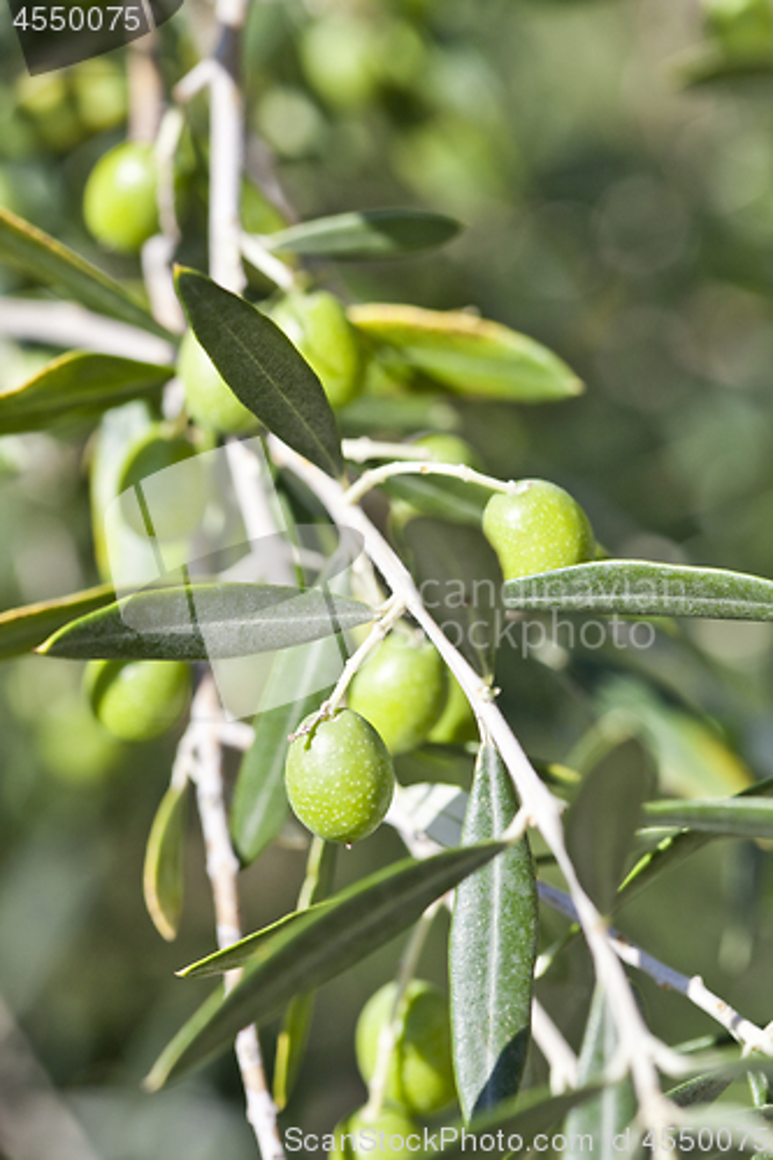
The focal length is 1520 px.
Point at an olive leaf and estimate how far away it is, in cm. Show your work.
Position in the image: (207, 622)
Edge pixels: (38, 650), (370, 609)
Size in the image = √((370 - 38)² + (650 - 609)²) = 335 px
True size ≈ 5.1 cm
Distance = focal length × true size / size in the image = 1520 × 5.1 / 335 = 23.1 cm
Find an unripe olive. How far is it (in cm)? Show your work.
Position in the image: (340, 778)
Edge pixels: (337, 711), (342, 841)
Size in the image = √((342 - 337)² + (841 - 711)²) = 130 px
True size ≈ 1.9 cm
Distance = focal length × true size / size in the image = 1520 × 1.9 / 130 = 22.2 cm
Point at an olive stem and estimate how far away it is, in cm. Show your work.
Position in the image: (525, 785)
Edge pixels: (275, 437), (674, 1114)
Size in the image = √((674 - 275)² + (1114 - 437)²) = 786 px
True size ≈ 11.3 cm
Distance = focal length × true size / size in the image = 1520 × 11.3 / 786 = 21.9 cm
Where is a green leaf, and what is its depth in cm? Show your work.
Position in the image: (490, 950)
Edge pixels: (486, 1107), (495, 750)
Size in the image = √((495 - 486)² + (1107 - 750)²) = 357 px
True size ≈ 5.4 cm
Distance = focal length × true size / size in the image = 1520 × 5.4 / 357 = 23.0 cm
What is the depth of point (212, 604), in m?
0.232
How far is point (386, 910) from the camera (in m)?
0.212
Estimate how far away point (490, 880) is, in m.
0.232
